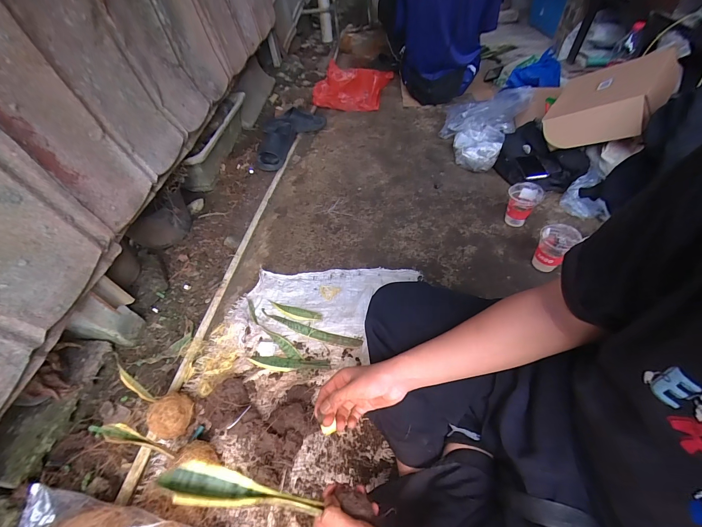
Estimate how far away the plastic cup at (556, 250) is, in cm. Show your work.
Endpoints: (572, 226), (534, 268)
Physical span ~ 15.3 cm
Span in the image = sqrt((572 - 534)**2 + (268 - 226)**2) = 57 px
Focal length ~ 300 px
Depth = focal length * physical span / span in the image = 300 * 15.3 / 57 = 80.5 cm
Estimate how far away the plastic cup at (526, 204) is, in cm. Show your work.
Endpoints: (536, 184), (506, 224)
Physical span ~ 15.2 cm
Span in the image = sqrt((536 - 506)**2 + (224 - 184)**2) = 50 px
Depth = focal length * physical span / span in the image = 300 * 15.2 / 50 = 91.2 cm
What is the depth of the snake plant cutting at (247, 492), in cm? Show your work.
Endpoints: (157, 479), (367, 498)
Physical span ~ 24.5 cm
Span in the image = sqrt((367 - 157)**2 + (498 - 479)**2) = 211 px
Depth = focal length * physical span / span in the image = 300 * 24.5 / 211 = 34.8 cm
